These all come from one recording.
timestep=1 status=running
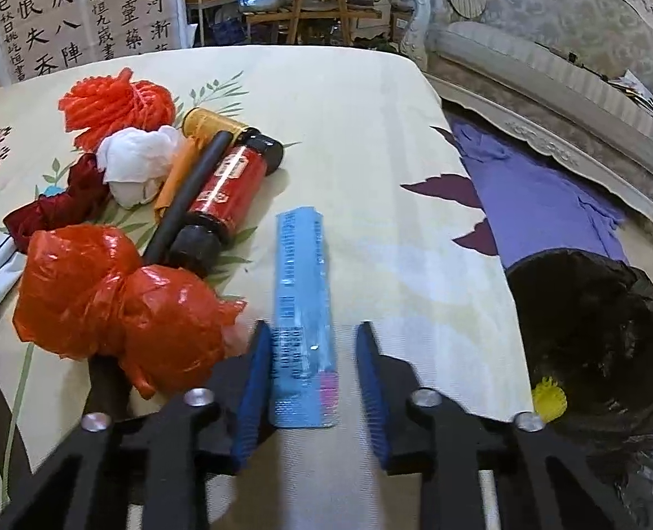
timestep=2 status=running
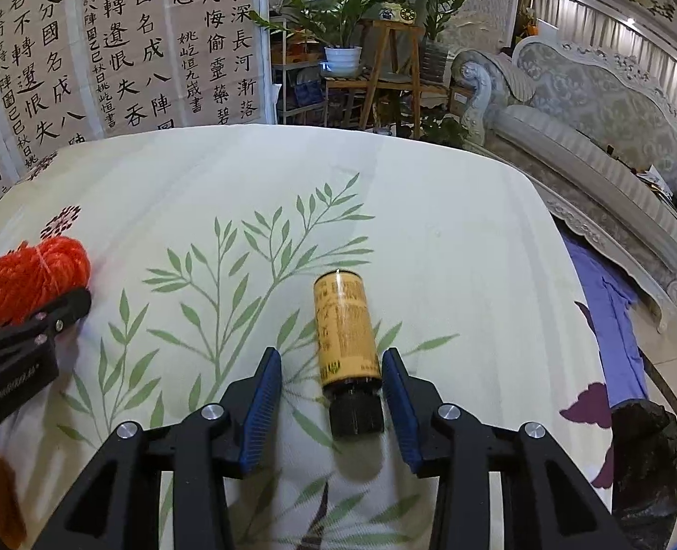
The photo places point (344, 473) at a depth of 0.094 meters.
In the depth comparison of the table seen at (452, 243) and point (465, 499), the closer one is point (465, 499).
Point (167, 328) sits 0.130 meters from the camera.
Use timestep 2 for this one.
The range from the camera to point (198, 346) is 0.125 meters.
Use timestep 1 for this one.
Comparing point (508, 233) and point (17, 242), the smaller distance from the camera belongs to point (17, 242).
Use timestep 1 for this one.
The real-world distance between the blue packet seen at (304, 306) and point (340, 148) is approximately 0.119 meters.
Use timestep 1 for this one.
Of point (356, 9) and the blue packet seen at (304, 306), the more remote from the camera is point (356, 9).
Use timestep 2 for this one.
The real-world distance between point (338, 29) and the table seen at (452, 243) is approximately 1.247 meters.
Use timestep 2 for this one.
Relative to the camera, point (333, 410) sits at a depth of 0.101 meters.
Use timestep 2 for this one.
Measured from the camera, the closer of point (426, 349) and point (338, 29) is point (426, 349).
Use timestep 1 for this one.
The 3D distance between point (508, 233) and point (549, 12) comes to 1.439 meters.
